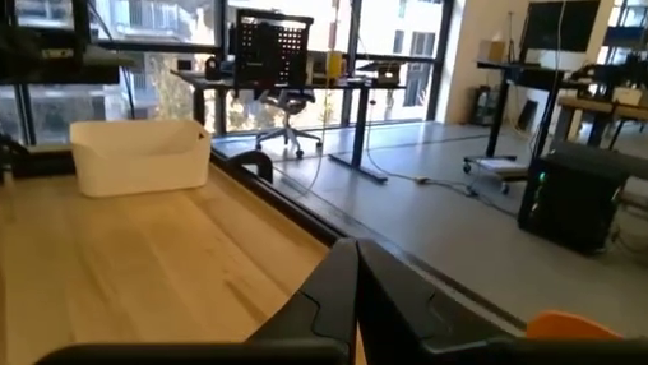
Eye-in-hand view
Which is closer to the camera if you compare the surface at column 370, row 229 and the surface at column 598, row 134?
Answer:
the surface at column 370, row 229
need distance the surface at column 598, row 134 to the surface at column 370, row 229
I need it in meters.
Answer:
about 1.82 m
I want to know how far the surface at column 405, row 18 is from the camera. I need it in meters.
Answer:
about 4.81 m
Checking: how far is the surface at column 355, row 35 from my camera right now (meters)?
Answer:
about 4.51 m
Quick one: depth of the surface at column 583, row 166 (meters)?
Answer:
about 2.46 m
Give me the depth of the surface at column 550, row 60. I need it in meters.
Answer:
about 3.20 m
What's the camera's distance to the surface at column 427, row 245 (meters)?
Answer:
about 2.41 m
